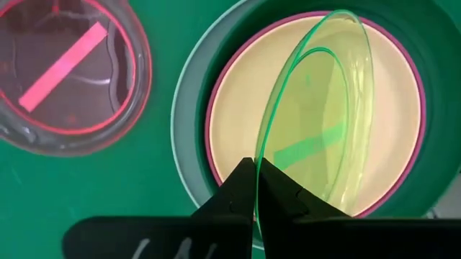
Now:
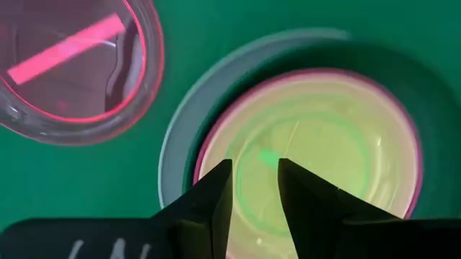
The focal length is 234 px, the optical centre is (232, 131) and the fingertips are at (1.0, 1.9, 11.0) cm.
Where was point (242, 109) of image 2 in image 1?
[233, 68]
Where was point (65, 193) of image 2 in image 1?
[96, 198]
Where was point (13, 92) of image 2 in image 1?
[25, 118]
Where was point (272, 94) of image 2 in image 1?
[258, 45]
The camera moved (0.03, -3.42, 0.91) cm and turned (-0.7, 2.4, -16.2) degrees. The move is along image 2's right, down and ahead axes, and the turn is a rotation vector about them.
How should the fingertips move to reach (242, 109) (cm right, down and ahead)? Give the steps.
Match in image 1: (233, 68)
Lens distortion: small
Without the rotation = (233, 68) rotated by (0.7, -2.4, 16.2) degrees = (241, 66)
Shift in y = 66 − 109 = -43 px
Pixels from centre = 66 − 131 = -65 px
Depth = (focal length × move down − pixels from centre × move ahead) / shift = (234 × (-3.42) − (-65) × 0.91) / (-43) = (-800.28 − (-59.15)) / (-43) = -741.13 / (-43) = 17.2 cm
Right of the camera = (x − centre x) × depth / focal length = (242 − 232) × 17.2 / 234 = 0.7 cm
Down from the camera = (y − centre y) × depth / focal length = (109 − 131) × 17.2 / 234 = -1.6 cm
Offset = (right, down, depth) − fingertips = (0.7, -1.6, 17.2) − (1.0, 1.9, 11.0) = (-0.3, -3.5, 6.2) cm
Would closing now pinch that exact spot? no
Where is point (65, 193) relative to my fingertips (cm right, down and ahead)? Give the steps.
Match in image 1: (96, 198)
Lens distortion: small
Without the rotation = (96, 198) rotated by (0.7, -2.4, 16.2) degrees = (70, 154)
Shift in y = 154 − 193 = -39 px
Pixels from centre = 154 − 131 = 23 px
Depth = (focal length × move down − pixels from centre × move ahead) / shift = (234 × (-3.42) − 23 × 0.91) / (-39) = (-800.28 − 20.93) / (-39) = -821.21 / (-39) = 21.1 cm
Right of the camera ≈ -15.3 cm
Down from the camera ≈ 5.7 cm
Offset = (right, down, depth) − fingertips = (-15.3, 5.7, 21.1) − (1.0, 1.9, 11.0) = (-16.3, 3.8, 10.1) cm
Would closing now pinch that exact spot? no
